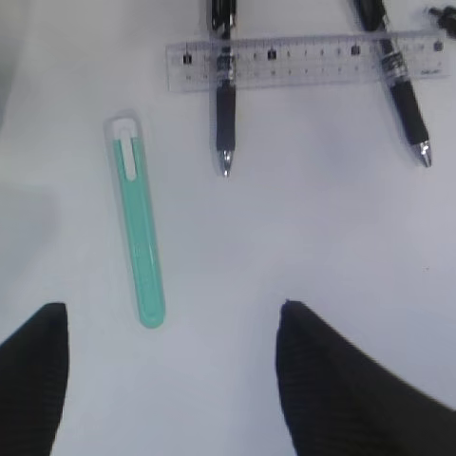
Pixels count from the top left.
### How distant is the green pen near (128, 149) from the gripper fingertips, in centimetres? Just the number.
17.5

